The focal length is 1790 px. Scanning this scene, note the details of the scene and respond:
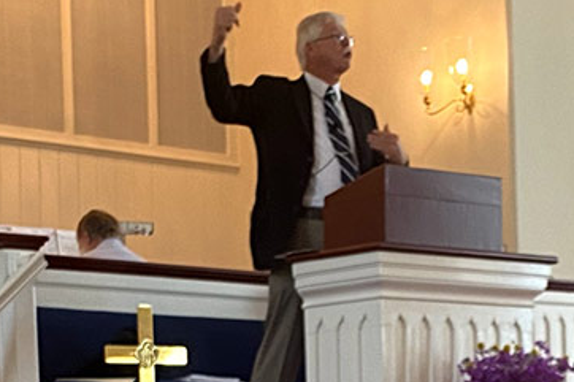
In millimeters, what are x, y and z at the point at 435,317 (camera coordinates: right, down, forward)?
(515, 440, 6210)

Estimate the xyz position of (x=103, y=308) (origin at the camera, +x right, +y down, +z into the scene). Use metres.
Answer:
(-0.83, 0.53, 8.08)

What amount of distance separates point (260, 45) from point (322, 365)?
21.5ft

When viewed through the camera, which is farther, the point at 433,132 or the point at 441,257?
the point at 433,132

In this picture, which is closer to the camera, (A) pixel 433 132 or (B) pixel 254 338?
(B) pixel 254 338

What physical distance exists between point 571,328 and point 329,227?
208cm

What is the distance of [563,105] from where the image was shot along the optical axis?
10.7 metres

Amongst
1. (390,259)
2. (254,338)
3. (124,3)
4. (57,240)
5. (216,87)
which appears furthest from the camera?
(124,3)

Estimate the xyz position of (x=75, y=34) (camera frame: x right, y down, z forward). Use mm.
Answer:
(-1408, -1044, 11861)

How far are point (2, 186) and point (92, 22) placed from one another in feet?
4.47

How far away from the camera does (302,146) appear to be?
708 cm

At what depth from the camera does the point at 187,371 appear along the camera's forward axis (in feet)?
27.3

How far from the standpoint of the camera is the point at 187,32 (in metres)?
12.4

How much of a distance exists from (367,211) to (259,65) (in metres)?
6.40

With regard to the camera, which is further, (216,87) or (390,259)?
(216,87)

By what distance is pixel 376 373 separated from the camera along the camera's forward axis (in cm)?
601

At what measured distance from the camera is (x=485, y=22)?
10.7 metres

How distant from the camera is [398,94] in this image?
11.3 meters

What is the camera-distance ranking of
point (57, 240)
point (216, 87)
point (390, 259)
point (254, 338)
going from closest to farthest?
point (390, 259), point (216, 87), point (254, 338), point (57, 240)

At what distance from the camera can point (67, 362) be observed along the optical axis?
26.1 ft

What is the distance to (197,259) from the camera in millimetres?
12390

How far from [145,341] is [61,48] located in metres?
5.97

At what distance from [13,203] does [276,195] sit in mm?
4651
